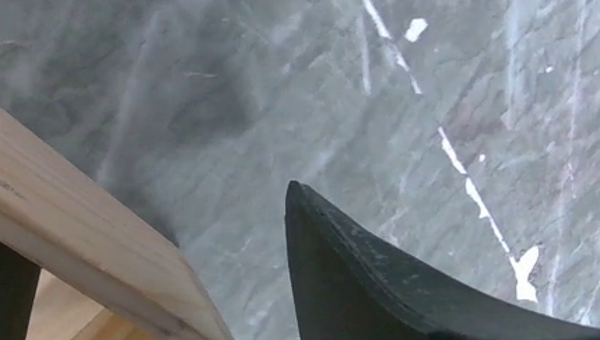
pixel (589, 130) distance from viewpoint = 24 cm.
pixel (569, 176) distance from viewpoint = 25 cm.
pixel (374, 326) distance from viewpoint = 8 cm.
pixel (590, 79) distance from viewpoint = 23 cm.
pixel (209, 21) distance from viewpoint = 15 cm.
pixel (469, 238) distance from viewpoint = 24 cm.
